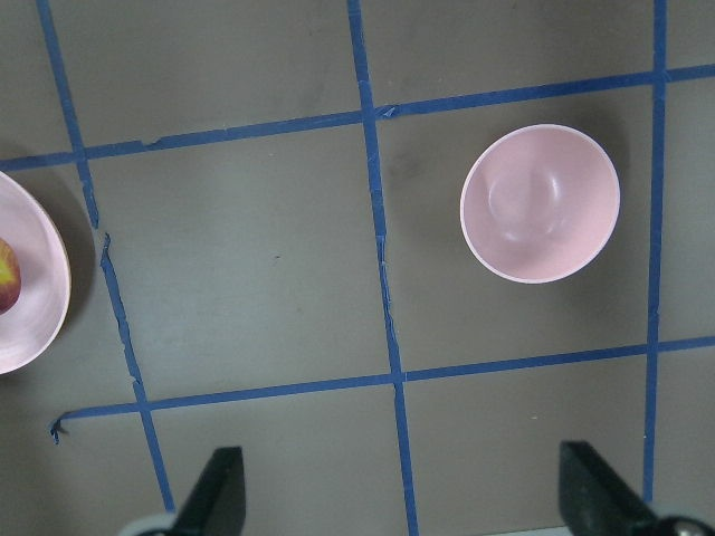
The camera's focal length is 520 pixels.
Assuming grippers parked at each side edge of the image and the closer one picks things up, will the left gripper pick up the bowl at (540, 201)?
no

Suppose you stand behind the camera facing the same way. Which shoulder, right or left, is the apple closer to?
left

